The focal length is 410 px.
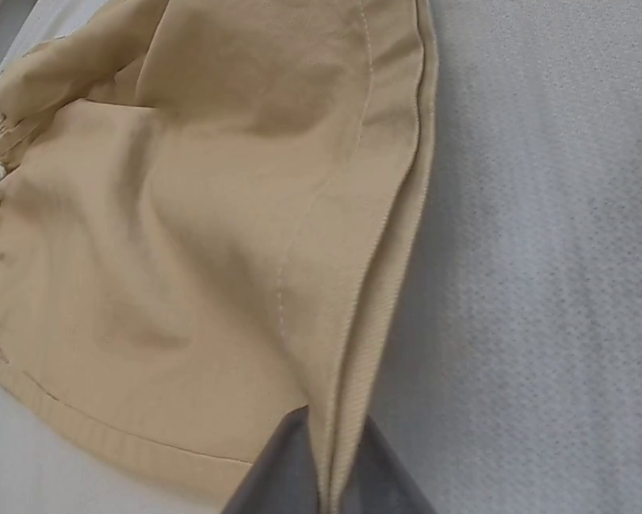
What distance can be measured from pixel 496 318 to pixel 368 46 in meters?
0.088

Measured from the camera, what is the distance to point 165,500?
0.451 ft

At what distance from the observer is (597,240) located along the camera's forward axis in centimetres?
8.5

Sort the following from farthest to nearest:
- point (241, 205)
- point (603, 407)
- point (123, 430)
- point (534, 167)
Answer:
point (123, 430) > point (241, 205) > point (534, 167) > point (603, 407)

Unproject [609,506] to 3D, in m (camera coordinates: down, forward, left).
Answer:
(0.055, 0.071, -0.060)

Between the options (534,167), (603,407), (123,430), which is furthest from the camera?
(123,430)

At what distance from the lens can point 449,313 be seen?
102mm

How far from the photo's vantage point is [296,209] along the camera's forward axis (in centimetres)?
11.4

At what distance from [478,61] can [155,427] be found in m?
0.166

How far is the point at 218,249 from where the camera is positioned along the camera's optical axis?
13.1 centimetres

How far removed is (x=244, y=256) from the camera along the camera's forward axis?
0.119 meters

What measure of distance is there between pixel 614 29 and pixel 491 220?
6.8 cm

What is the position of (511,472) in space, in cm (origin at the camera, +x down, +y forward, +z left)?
(5.0, 8.5, -4.3)

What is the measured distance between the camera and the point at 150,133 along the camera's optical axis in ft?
0.624

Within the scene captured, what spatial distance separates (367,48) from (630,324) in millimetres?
104

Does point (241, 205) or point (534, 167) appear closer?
point (534, 167)

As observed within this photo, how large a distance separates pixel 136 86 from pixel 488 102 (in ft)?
0.567

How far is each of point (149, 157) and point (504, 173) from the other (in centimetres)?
15.9

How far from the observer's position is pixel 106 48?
20.2 centimetres

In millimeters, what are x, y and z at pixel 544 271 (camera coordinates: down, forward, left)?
(5, 91, -53)

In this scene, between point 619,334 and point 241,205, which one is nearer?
point 619,334

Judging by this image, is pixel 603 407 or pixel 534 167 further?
pixel 534 167

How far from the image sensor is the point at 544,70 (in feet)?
0.332
